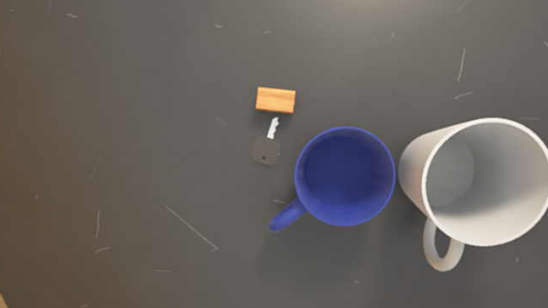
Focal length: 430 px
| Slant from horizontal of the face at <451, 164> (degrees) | 0 |
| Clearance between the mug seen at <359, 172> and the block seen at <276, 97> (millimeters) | 34 |
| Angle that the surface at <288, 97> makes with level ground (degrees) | 0 |
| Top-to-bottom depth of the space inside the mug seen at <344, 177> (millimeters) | 60 |
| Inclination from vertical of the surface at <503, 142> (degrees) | 4 |
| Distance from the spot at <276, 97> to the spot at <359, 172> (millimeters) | 107 |
